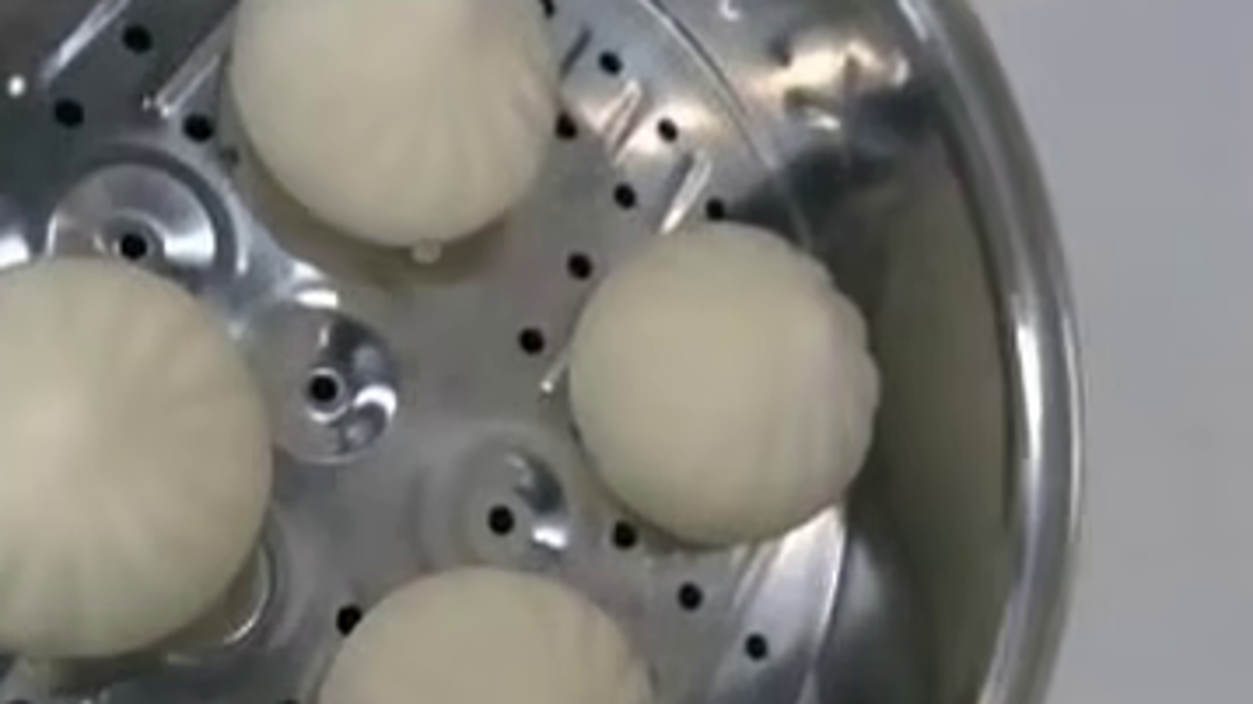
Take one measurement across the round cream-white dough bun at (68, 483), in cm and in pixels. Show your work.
Actual size ≈ 6.8 cm
Endpoints: (68, 260), (68, 656)
Size in the image = 656 − 260 = 396 px
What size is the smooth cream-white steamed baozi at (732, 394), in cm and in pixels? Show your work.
Actual size ≈ 7.0 cm
Endpoints: (613, 275), (836, 498)
Size in the image = √((836 − 613)² + (498 − 275)²) = 315 px
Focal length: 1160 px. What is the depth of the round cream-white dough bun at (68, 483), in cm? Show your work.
Distance = focal length × actual size / size in the image = 1160 × 6.8 / 396 = 19.9 cm
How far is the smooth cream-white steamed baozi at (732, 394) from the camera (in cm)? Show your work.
Distance = focal length × actual size / size in the image = 1160 × 7.0 / 315 = 25.8 cm
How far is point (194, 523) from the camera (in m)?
0.198
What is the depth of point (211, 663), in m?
0.244
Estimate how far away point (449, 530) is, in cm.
26.6
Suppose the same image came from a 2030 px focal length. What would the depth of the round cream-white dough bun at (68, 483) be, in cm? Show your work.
Distance = focal length × actual size / size in the image = 2030 × 6.8 / 396 = 34.9 cm
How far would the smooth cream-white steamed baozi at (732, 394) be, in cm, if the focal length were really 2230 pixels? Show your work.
Distance = focal length × actual size / size in the image = 2230 × 7.0 / 315 = 49.6 cm
